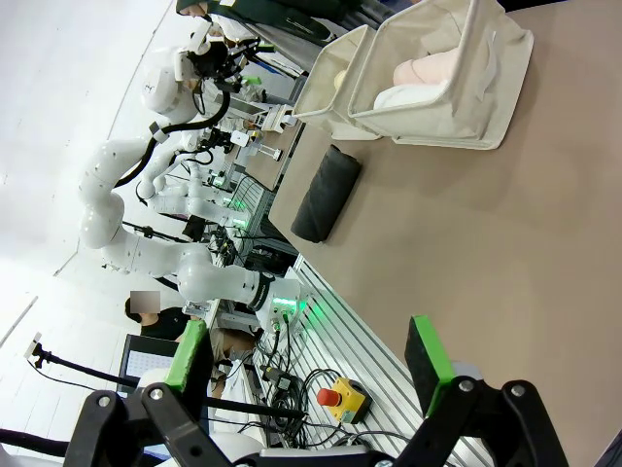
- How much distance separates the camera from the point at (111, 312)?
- It's roughly 343.1 centimetres from the lens.
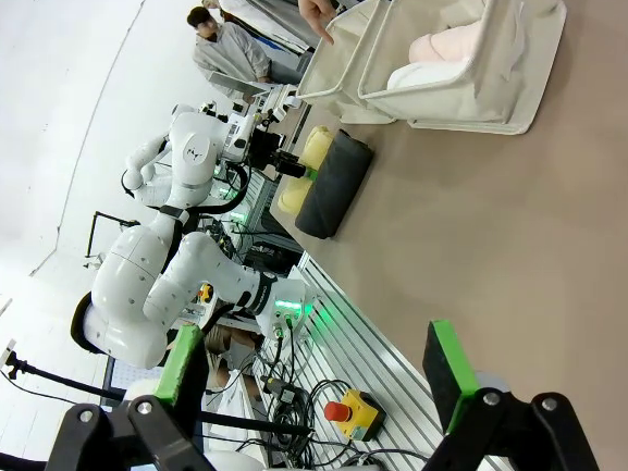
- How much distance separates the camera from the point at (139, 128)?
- It's roughly 390.4 centimetres from the lens.
